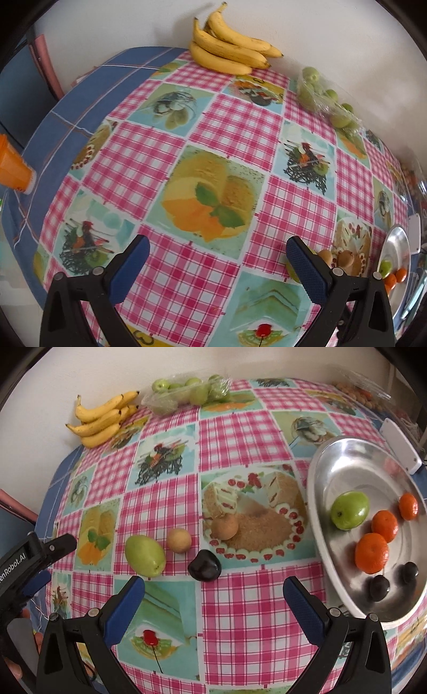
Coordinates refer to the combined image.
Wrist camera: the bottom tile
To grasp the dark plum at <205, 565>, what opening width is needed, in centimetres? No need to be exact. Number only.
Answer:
3
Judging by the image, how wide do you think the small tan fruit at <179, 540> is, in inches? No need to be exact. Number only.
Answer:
1
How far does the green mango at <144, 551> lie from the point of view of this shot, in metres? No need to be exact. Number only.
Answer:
0.14
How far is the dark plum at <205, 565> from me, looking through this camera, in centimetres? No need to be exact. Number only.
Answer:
14
